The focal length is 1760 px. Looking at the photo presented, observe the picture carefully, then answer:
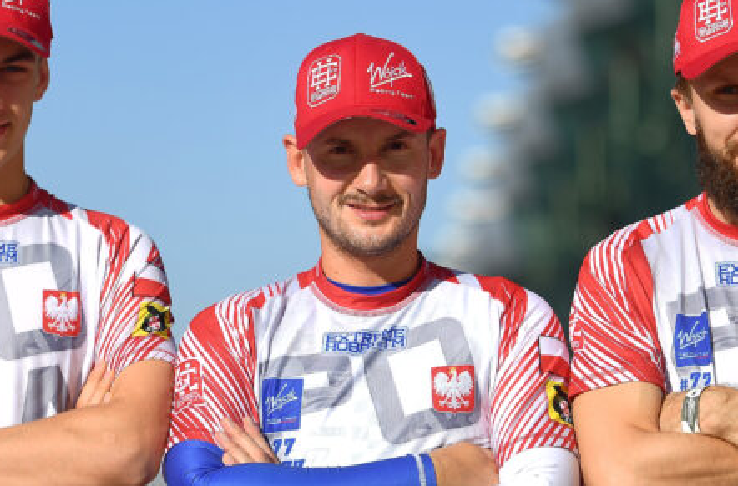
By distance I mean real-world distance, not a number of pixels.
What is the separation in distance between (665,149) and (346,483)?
1219 inches

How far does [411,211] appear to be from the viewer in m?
4.53

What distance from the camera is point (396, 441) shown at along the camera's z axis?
14.3ft

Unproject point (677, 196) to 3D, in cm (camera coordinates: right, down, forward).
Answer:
(610, -93, 3480)

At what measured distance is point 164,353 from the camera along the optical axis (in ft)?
15.2

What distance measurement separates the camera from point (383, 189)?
14.7ft

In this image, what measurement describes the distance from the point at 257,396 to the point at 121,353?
398mm

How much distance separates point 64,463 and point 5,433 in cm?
17

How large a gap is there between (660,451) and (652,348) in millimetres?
301

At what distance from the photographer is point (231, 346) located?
4.53 m

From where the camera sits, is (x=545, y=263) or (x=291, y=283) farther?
(x=545, y=263)

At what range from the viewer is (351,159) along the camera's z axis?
4566mm

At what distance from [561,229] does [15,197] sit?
47.9m

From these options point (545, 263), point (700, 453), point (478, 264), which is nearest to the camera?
point (700, 453)

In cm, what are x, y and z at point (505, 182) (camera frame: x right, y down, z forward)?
(488, -216, 6308)

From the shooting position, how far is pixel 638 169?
39.9 m

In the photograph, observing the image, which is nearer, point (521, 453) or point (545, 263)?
point (521, 453)

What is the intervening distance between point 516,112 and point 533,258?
615 cm

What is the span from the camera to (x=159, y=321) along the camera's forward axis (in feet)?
15.3

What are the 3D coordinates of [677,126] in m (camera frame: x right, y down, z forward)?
(5.66, -2.15, 32.26)

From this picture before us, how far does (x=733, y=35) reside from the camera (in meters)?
4.41

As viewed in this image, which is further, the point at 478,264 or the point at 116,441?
the point at 478,264

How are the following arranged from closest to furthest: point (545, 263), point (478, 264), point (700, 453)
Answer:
1. point (700, 453)
2. point (545, 263)
3. point (478, 264)
